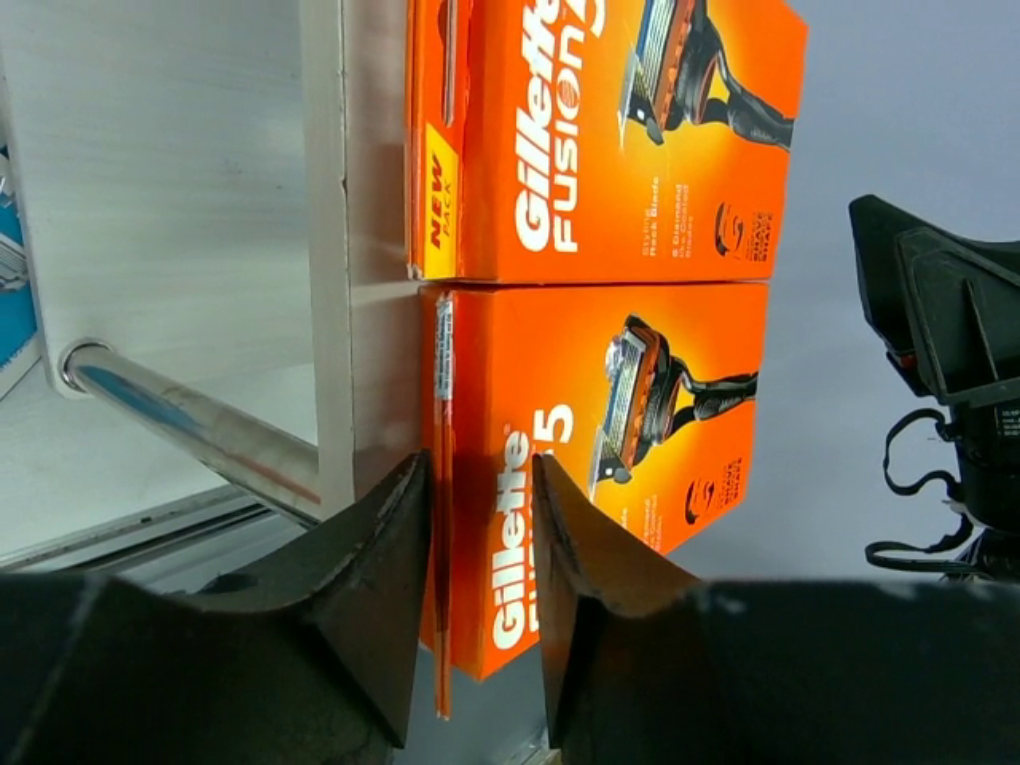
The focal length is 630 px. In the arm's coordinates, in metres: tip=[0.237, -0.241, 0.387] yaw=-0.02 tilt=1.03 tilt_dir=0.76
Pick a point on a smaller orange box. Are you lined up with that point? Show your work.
Smaller orange box: pixel (625, 381)
Where the gripper would land if lowered vertically: (485, 461)
Gap right in the image ≈ 0.056 m
Gap up in the image ≈ 0.011 m
Image right, in the arm's axes = (cos(yaw), sin(yaw)) = (cos(-0.02), sin(-0.02)) = (1.000, -0.020)
Image up, in the arm's axes = (-sin(yaw), cos(yaw)) = (0.020, 1.000)
Move = gap right × image right + gap up × image up = 0.056 × (1.000, -0.020) + 0.011 × (0.020, 1.000) = (0.056, 0.010) m
New position = tip + move = (0.237, -0.241) + (0.056, 0.010) = (0.293, -0.231) m
Distance to move = √(0.056² + 0.010²) = 0.057 m
Lined up (within 0.02 m)? 0.057 ≥ 0.02, so no
